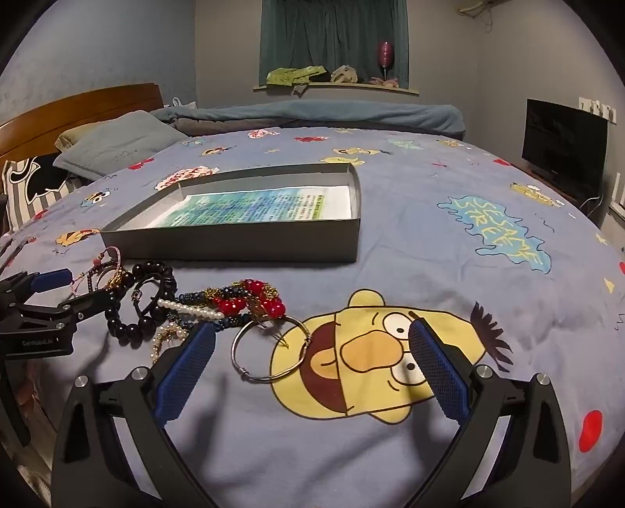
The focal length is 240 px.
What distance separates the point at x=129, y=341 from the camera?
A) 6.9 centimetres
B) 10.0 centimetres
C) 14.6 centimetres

C) 14.6 centimetres

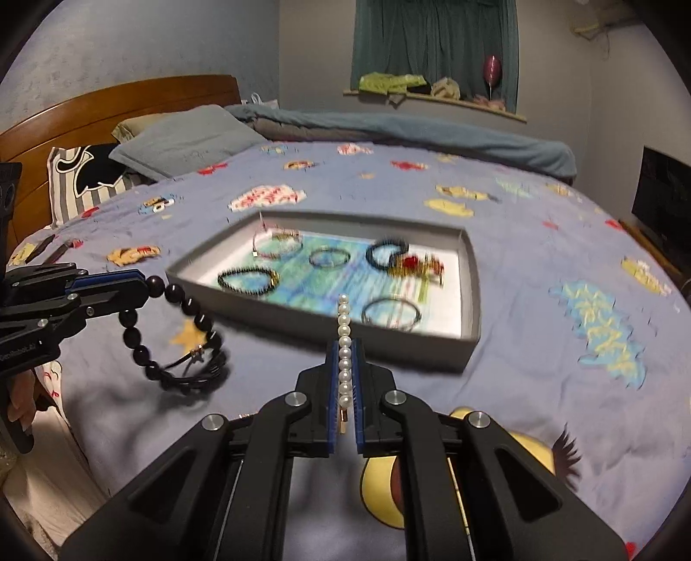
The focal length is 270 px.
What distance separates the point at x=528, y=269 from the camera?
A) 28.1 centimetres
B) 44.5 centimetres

A) 28.1 centimetres

